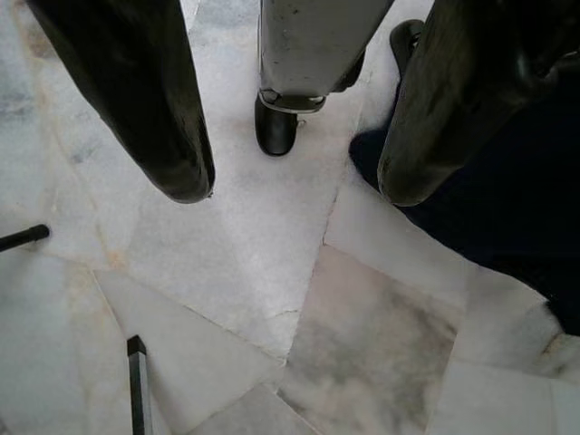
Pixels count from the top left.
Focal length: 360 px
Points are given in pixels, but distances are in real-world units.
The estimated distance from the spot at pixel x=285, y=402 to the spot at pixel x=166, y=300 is 26.9 centimetres.
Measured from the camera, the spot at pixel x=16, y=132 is 58.3 centimetres away.
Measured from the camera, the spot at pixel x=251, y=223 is 60.6 centimetres away.
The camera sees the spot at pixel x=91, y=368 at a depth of 60.0 centimetres.
